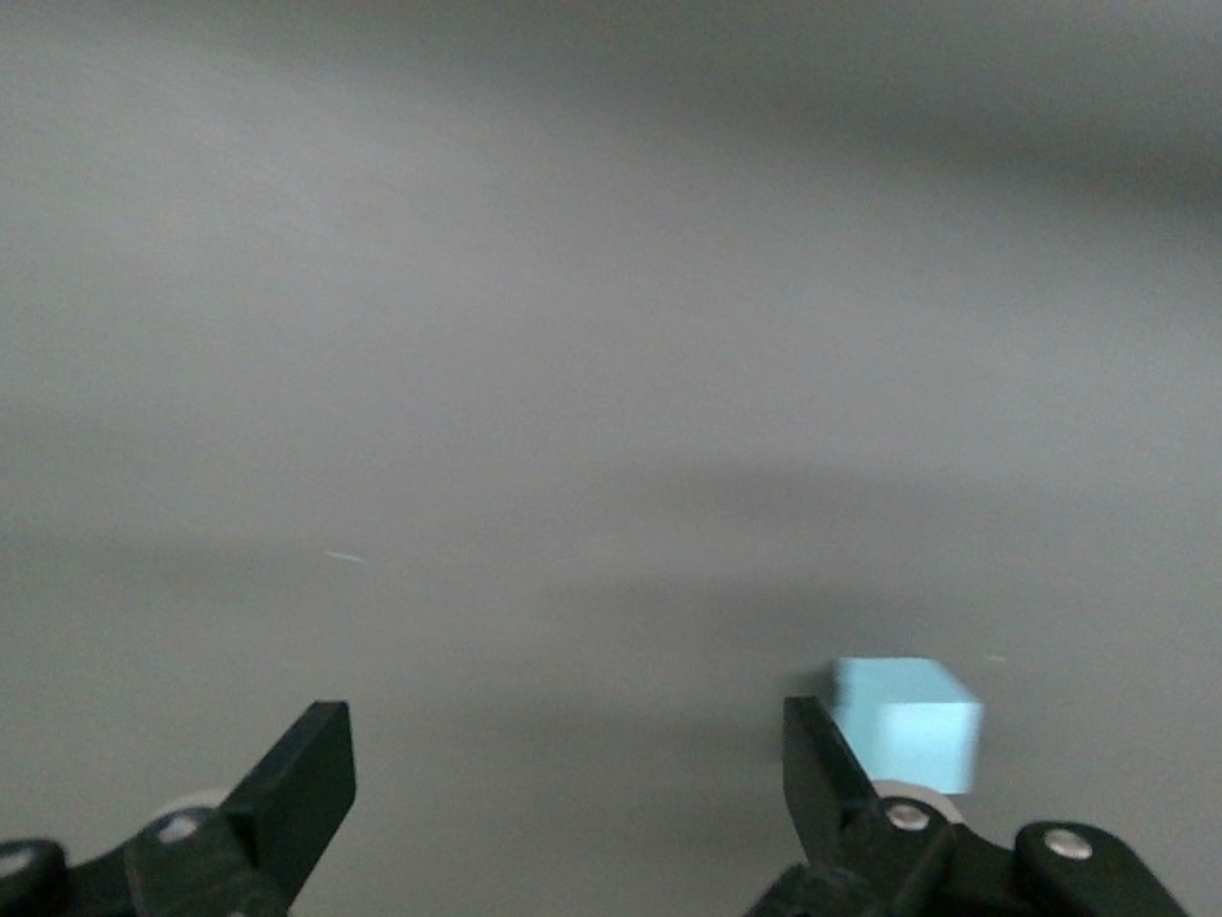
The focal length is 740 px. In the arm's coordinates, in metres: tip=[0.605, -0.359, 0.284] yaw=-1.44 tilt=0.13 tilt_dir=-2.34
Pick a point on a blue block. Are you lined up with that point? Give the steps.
Blue block: pixel (913, 719)
Where the gripper would land: (562, 481)
Offset right in the picture ≈ 0.207 m
Offset up in the picture ≈ -0.144 m
Picture right, in the arm's axes = (cos(yaw), sin(yaw)) = (cos(-1.44), sin(-1.44)) = (0.130, -0.991)
Picture up, in the arm's axes = (-sin(yaw), cos(yaw)) = (0.991, 0.130)
Move = offset right × picture right + offset up × picture up = 0.207 × (0.130, -0.991) + (-0.144) × (0.991, 0.130) = (-0.116, -0.224) m
Goal = tip + move = (0.605, -0.359) + (-0.116, -0.224) = (0.489, -0.583) m
Length of the move = √((-0.116)² + (-0.224)²) = 0.252 m
Lined up (within 0.02 m)? 0.252 ≥ 0.02, so no
